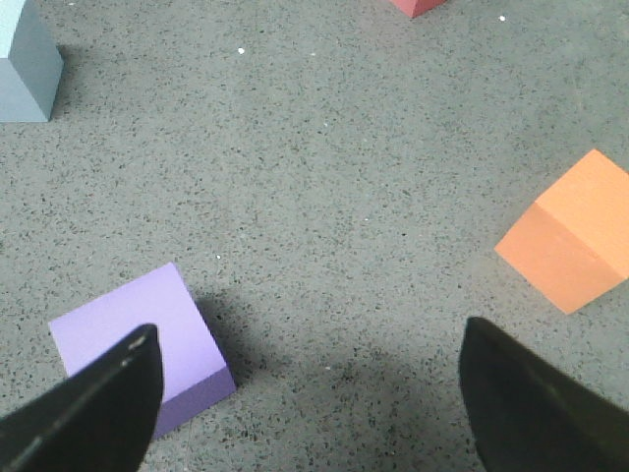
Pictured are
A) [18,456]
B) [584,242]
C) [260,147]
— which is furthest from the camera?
[260,147]

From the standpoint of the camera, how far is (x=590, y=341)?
0.973 feet

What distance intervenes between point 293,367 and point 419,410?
7.4 cm

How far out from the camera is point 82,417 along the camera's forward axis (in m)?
0.07

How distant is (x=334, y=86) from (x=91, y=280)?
0.744 feet

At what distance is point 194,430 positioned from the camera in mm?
260

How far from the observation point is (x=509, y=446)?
0.09 meters

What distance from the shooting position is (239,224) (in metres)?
0.32

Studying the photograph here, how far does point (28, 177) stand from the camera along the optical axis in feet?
1.07

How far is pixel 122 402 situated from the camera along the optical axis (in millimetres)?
86

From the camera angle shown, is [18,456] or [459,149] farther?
[459,149]

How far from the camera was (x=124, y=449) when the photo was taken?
88mm

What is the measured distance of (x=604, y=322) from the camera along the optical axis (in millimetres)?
304

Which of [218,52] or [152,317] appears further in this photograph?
[218,52]

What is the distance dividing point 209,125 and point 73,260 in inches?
5.20

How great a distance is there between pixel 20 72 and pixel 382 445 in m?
0.32

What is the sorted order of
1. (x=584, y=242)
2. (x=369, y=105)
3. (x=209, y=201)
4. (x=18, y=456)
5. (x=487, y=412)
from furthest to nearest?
(x=369, y=105), (x=209, y=201), (x=584, y=242), (x=487, y=412), (x=18, y=456)

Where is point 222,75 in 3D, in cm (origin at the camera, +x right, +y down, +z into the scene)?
(-7.0, -11.7, 38.2)

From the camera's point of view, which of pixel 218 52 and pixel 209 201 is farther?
pixel 218 52

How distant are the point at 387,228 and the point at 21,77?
257 mm

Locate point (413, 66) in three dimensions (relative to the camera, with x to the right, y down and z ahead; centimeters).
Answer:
(8.4, -13.0, 40.0)

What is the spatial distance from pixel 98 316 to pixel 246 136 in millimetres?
175

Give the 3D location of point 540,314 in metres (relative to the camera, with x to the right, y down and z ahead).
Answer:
(0.142, 0.056, 0.303)
